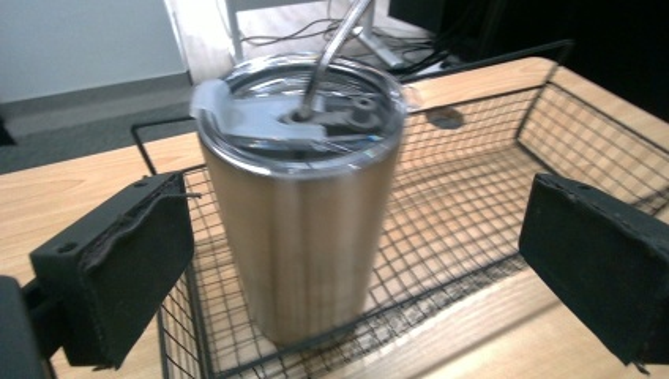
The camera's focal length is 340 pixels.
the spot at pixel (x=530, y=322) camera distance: 244 mm
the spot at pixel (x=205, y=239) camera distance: 291 mm
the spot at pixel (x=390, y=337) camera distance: 237 mm
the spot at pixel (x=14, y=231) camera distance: 297 mm
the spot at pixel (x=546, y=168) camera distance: 357 mm
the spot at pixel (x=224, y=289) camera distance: 260 mm
